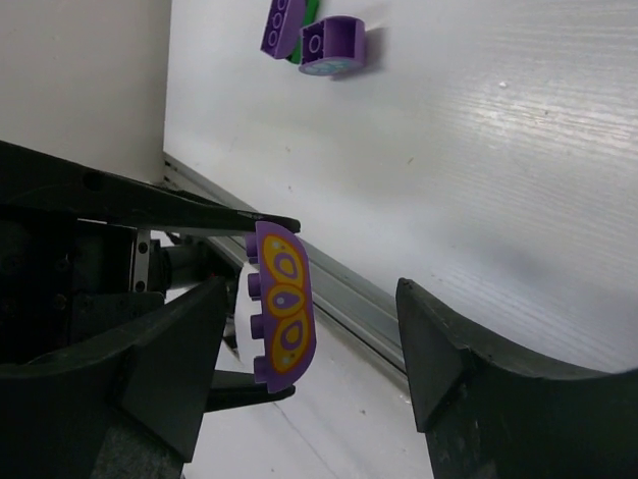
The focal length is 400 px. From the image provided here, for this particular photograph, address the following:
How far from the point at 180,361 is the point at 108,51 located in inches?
29.28

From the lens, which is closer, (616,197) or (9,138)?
(616,197)

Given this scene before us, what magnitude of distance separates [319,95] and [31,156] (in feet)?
0.934

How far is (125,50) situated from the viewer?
2.259ft

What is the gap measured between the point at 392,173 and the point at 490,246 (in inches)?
3.85

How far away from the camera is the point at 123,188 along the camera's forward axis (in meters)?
0.153

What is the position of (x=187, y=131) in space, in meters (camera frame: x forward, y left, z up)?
(0.644, 0.212, 0.173)

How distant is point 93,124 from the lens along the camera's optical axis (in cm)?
70.2

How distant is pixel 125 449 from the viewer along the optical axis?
0.078m

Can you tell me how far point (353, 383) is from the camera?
36.8 cm

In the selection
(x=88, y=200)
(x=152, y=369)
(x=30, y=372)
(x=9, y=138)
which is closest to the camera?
(x=30, y=372)

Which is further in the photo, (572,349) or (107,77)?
(107,77)

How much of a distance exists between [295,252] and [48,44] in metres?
0.703

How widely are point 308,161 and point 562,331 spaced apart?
0.872 feet

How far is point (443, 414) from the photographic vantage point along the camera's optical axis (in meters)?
0.087

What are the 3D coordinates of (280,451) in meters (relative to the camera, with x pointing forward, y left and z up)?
(0.489, 0.047, -0.260)

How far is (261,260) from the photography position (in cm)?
14.9

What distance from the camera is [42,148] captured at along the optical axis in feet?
2.205

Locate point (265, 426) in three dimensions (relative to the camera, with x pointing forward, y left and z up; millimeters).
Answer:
(514, 68, -240)

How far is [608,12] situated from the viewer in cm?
19.9

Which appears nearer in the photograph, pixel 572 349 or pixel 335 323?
pixel 572 349

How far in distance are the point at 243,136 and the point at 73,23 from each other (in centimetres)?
39.0

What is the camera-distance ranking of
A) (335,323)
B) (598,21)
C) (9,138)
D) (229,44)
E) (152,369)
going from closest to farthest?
(152,369)
(598,21)
(335,323)
(229,44)
(9,138)
